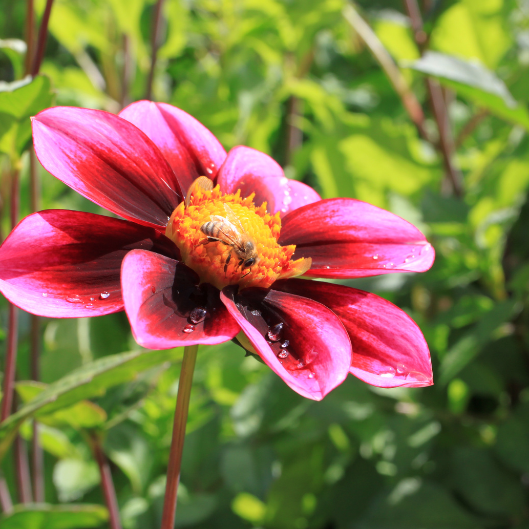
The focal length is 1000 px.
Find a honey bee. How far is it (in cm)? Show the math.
Position in the image: (232, 239)
Opposite edges: (212, 215), (254, 265)
Apparent size = √((254 − 212)² + (265 − 215)²) = 65 px
Real size ≈ 1.3 cm
Distance = focal length × real size ÷ apparent size = 1000 × 1.3 ÷ 65 = 20.0 cm
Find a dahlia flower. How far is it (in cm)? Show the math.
Position in the image: (213, 250)
Opposite edges: (37, 154), (425, 343)
Apparent size = √((425 − 37)² + (343 − 154)²) = 432 px
Real size ≈ 9.1 cm
Distance = focal length × real size ÷ apparent size = 1000 × 9.1 ÷ 432 = 21.1 cm
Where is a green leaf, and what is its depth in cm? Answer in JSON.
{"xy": [81, 385], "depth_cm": 22.3}
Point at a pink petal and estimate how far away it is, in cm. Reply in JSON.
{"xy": [69, 263], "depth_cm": 19.8}
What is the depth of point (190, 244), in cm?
21.2
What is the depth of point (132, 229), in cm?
21.1
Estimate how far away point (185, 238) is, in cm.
21.2
